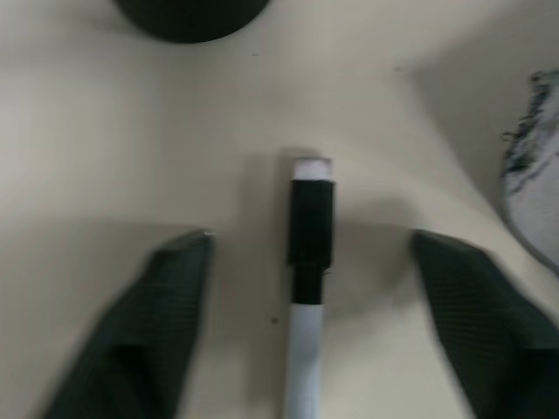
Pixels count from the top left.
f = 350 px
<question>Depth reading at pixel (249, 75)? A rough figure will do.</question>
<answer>11 centimeters.</answer>
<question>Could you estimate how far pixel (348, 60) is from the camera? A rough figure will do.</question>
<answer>11 centimeters.</answer>
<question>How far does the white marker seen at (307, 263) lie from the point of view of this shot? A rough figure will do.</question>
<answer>10 centimeters.</answer>
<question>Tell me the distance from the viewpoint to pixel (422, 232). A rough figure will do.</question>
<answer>10 centimeters.</answer>
